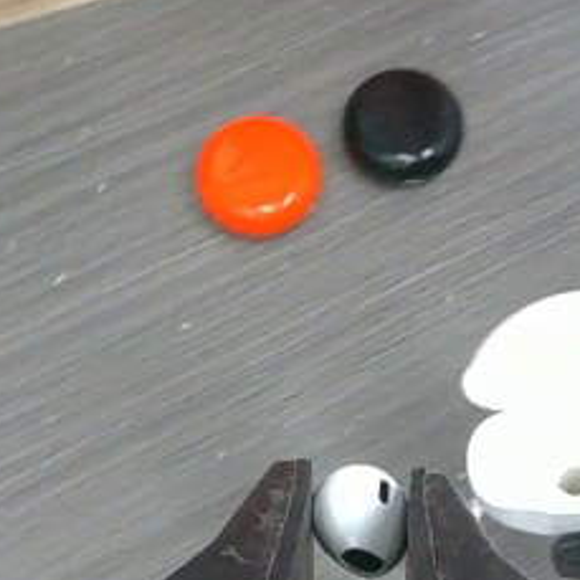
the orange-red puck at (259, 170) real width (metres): 0.048
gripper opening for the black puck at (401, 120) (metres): 0.046
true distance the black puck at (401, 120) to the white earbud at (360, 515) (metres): 0.283
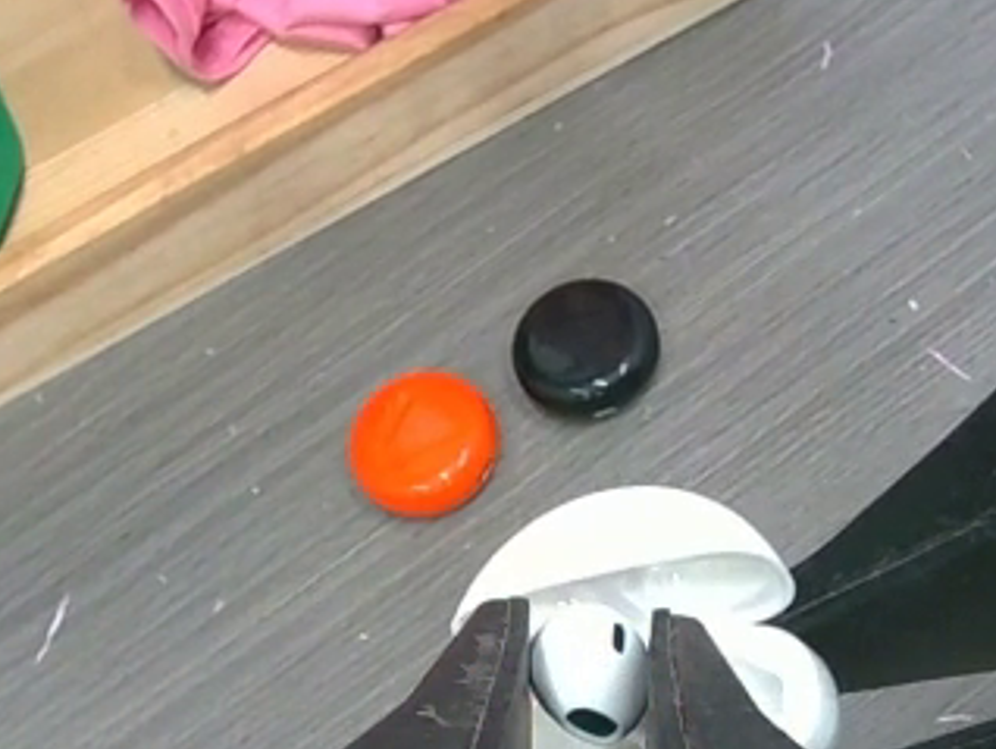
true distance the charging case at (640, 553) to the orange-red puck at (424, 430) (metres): 0.245
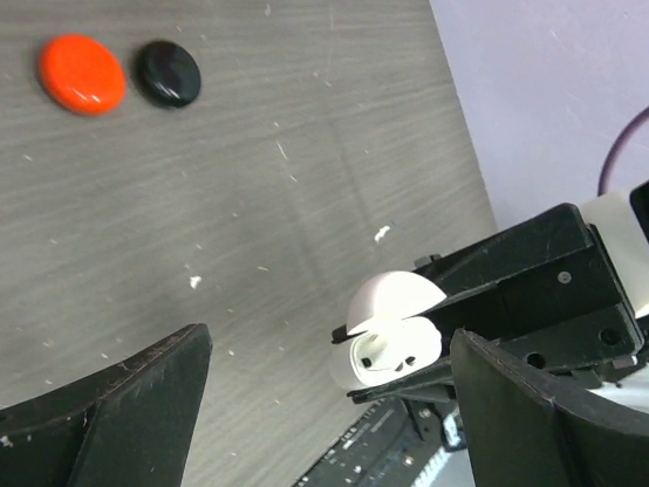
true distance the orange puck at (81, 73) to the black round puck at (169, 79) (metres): 0.061
